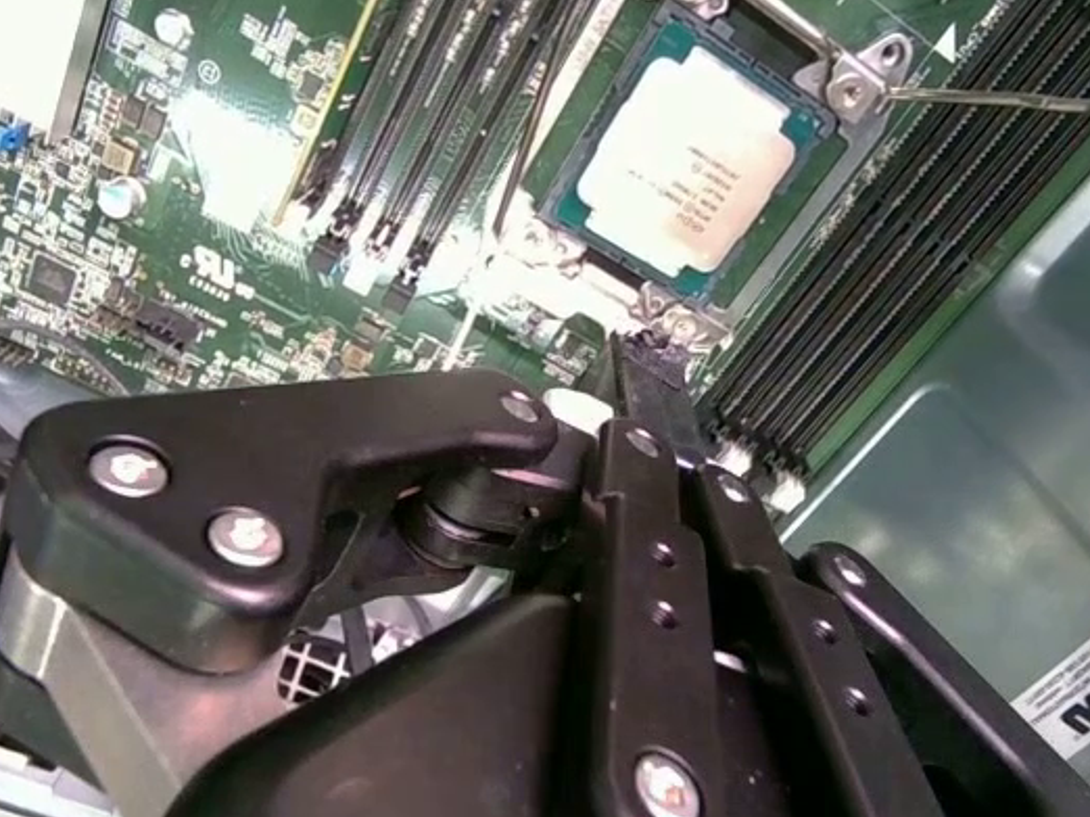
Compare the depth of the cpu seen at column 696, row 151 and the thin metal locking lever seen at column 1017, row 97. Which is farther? The cpu
